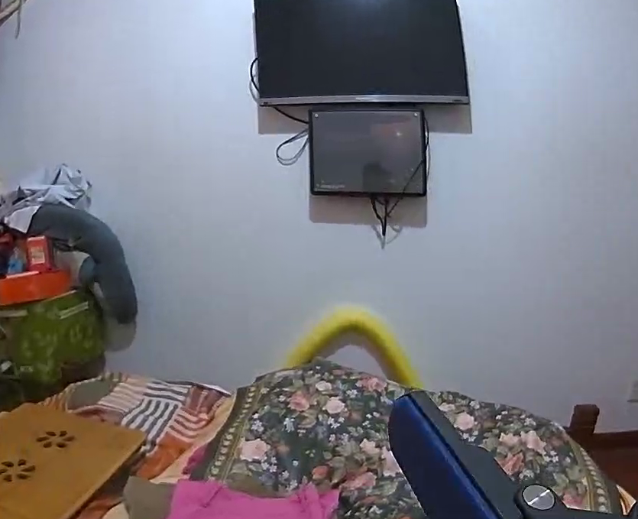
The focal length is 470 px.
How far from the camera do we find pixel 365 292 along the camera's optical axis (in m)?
1.678

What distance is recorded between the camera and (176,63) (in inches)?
64.56

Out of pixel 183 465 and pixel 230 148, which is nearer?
pixel 183 465

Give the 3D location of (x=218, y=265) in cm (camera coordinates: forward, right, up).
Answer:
(172.5, -37.1, -2.3)

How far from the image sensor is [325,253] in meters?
1.675

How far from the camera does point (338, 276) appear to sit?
1680mm

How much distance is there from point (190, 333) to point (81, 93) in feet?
3.620

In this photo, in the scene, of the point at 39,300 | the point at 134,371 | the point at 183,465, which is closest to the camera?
the point at 183,465

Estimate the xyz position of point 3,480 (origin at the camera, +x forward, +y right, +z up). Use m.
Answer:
(0.616, -0.521, -0.394)

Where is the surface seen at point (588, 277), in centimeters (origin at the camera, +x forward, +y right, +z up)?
(157.4, 103.6, -5.9)

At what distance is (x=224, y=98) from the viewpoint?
5.383ft

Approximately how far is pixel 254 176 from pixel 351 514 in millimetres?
1278

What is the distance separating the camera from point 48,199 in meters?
1.573

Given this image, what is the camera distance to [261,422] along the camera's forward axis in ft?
2.779

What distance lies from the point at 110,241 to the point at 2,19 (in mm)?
1332

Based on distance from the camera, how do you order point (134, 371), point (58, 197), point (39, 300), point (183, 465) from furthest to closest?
point (134, 371)
point (58, 197)
point (39, 300)
point (183, 465)

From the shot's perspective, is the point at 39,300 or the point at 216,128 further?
the point at 216,128

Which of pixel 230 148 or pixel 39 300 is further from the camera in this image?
pixel 230 148

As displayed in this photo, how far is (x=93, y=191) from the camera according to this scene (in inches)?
68.53

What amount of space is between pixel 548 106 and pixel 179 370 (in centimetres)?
174.1

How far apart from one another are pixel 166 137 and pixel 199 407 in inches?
41.76

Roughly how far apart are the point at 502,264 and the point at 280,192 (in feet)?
2.764

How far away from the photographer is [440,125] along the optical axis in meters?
1.568
